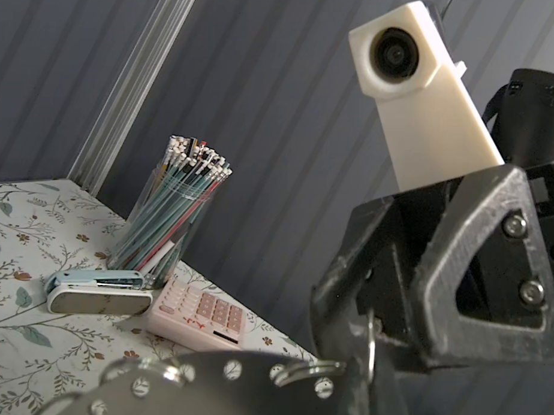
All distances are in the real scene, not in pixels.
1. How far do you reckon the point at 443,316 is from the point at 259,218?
~63.7 centimetres
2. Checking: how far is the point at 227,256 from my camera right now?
~75.5 centimetres
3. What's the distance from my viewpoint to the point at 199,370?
~10.8 centimetres
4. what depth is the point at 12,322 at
~47.8 centimetres
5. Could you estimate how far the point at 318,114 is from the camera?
~67.0 centimetres
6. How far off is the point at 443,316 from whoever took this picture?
~9.4 centimetres
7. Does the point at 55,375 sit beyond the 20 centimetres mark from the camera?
yes
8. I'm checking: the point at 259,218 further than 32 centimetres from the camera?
yes
